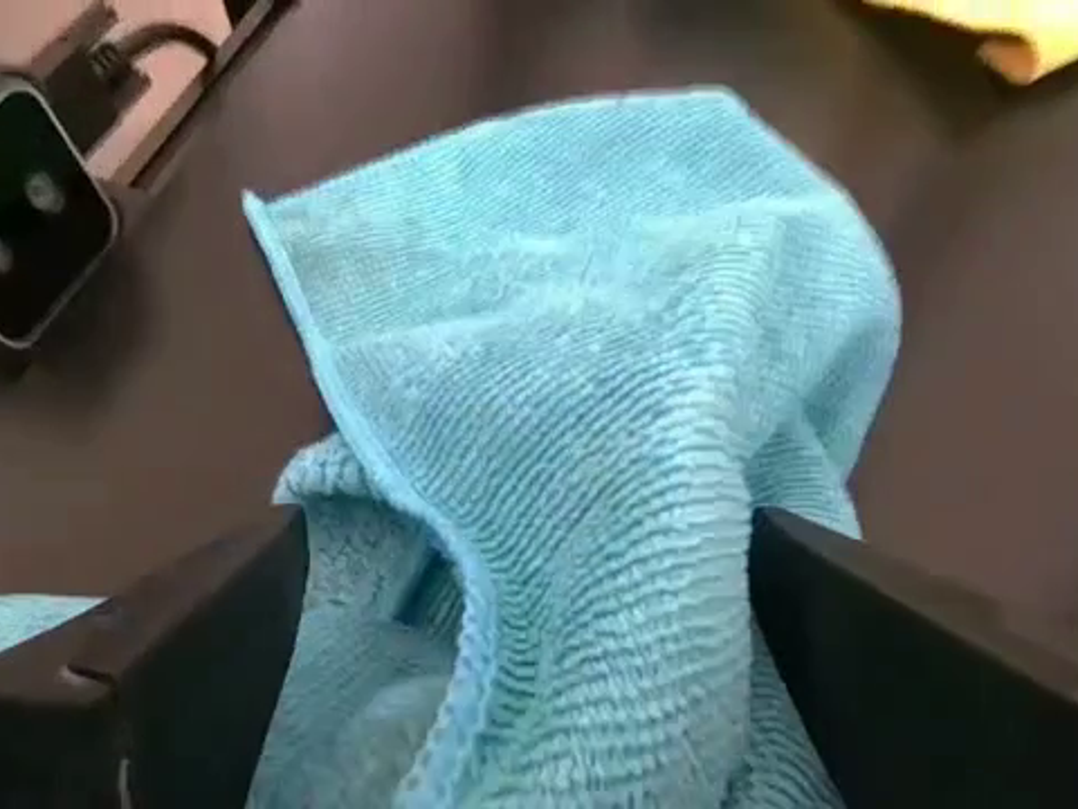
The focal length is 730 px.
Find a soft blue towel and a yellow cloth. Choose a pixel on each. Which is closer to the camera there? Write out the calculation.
Soft blue towel: at (564, 508), depth ≈ 9.0 cm
Yellow cloth: at (1054, 32), depth ≈ 20.7 cm
Compare the depths: 9.0 < 20.7
Closer: soft blue towel
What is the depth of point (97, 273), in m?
0.181
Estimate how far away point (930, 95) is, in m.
0.217
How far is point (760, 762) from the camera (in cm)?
8.5
